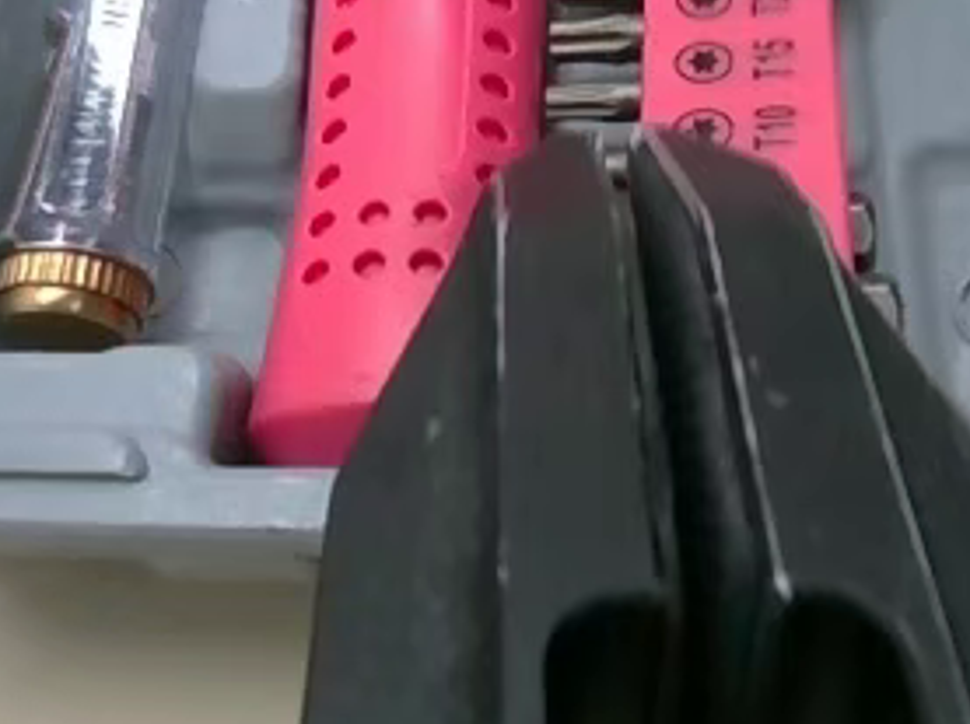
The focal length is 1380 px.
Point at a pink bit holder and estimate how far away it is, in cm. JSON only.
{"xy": [758, 40], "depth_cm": 11.9}
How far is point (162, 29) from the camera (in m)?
0.129
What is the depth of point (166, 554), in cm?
10.2
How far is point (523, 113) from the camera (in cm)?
12.0
